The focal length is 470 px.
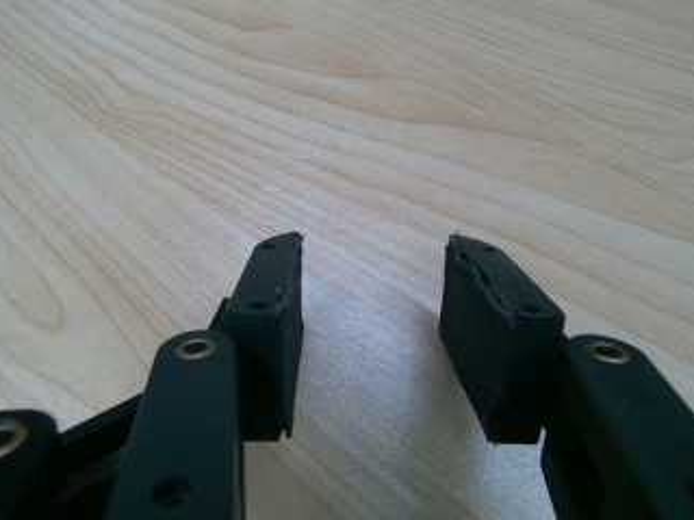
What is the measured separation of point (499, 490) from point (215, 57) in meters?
0.163

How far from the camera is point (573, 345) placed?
67mm

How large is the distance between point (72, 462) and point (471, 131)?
137mm

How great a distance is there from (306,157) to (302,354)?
64 mm

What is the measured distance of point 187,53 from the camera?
172 millimetres

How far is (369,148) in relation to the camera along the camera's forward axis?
145 millimetres

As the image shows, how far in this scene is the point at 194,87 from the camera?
0.526 feet

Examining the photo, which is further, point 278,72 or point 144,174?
point 278,72

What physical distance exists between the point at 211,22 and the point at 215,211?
100 millimetres

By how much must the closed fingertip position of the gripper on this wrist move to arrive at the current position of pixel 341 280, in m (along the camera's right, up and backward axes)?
(-0.007, 0.001, -0.005)

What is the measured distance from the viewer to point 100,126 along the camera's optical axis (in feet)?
0.485

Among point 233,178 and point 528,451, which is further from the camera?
point 233,178

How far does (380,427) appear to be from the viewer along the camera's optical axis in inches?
3.81

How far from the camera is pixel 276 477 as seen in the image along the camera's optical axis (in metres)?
0.091

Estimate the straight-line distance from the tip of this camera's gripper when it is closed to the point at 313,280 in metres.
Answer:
0.015

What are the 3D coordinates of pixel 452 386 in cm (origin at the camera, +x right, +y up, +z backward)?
(2.3, -2.7, -10.3)

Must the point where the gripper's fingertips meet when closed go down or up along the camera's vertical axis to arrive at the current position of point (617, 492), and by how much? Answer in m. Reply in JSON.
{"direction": "down", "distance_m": 0.018}

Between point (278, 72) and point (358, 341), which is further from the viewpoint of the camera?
point (278, 72)

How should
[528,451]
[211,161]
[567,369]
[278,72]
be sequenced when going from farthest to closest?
[278,72] > [211,161] > [528,451] > [567,369]

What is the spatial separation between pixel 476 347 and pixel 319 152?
85 mm

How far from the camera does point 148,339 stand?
0.349 ft

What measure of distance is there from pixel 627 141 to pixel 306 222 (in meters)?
0.106

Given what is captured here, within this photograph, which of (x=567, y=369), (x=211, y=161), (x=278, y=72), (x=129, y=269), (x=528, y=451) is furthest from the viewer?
(x=278, y=72)

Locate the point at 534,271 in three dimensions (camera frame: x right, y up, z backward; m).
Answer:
(0.047, -0.003, -0.120)

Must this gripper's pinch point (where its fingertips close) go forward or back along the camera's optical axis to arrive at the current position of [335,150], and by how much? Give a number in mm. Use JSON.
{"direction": "forward", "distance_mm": 32}

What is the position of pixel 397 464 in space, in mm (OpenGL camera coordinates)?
(10, -40, -93)

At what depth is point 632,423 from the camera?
5.3 centimetres
